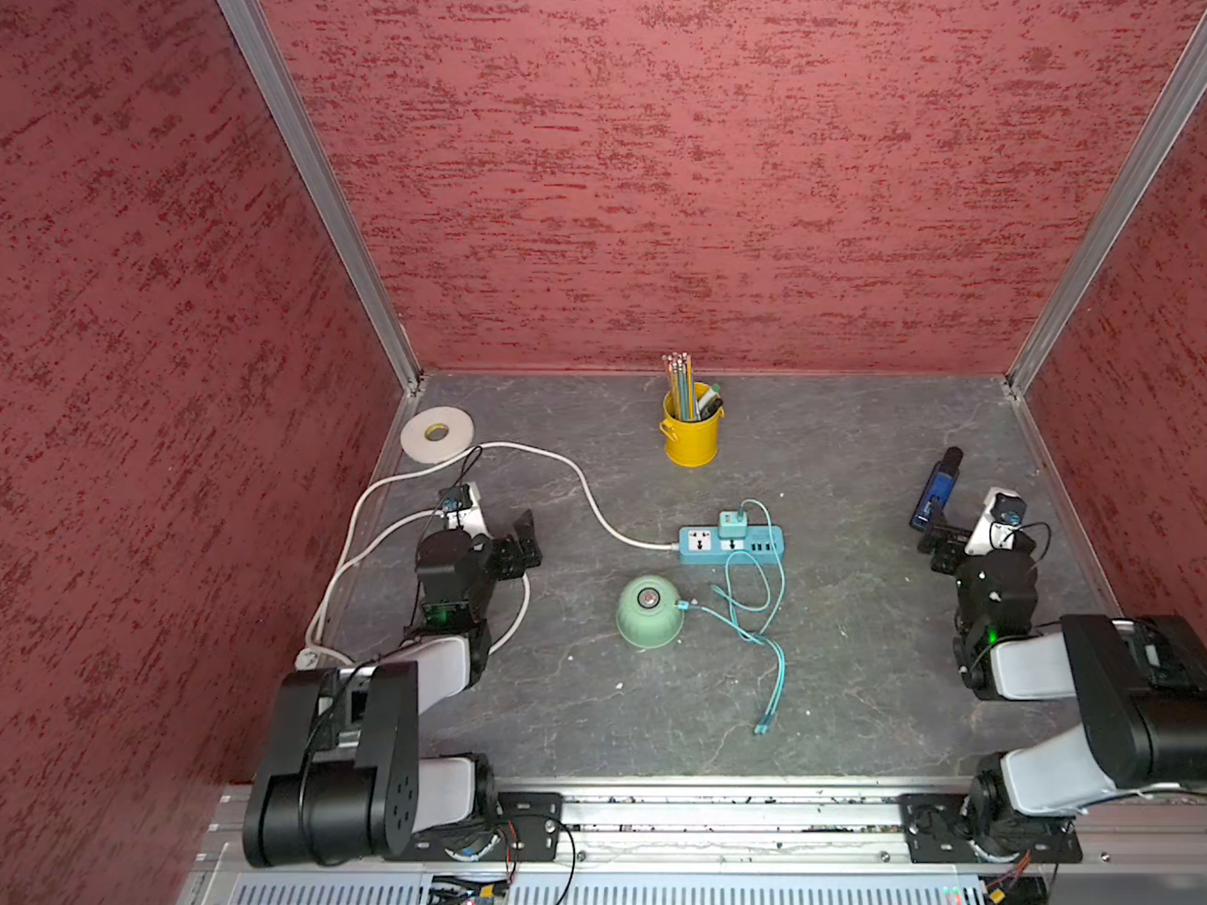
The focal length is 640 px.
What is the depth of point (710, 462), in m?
1.101
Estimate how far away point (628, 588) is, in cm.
83.4
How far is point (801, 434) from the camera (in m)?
1.149
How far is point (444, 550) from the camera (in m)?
0.705
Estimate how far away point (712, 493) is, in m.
1.066
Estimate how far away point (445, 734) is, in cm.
81.9
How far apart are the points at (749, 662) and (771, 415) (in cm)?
45.8
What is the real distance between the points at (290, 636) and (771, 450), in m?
0.785
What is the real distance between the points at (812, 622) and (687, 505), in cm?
27.2
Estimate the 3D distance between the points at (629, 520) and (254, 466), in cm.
51.9
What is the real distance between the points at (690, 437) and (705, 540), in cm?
17.2
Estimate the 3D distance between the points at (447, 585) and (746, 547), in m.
0.441
